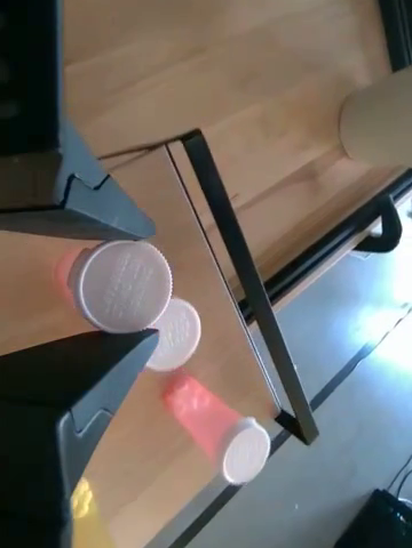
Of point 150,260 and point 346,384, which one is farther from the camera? point 346,384
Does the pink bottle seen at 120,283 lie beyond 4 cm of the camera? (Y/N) Y
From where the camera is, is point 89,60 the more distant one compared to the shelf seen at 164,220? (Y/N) Y
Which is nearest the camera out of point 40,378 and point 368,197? point 40,378
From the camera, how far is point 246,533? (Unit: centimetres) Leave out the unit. 181.7
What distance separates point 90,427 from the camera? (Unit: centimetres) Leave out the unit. 6.9
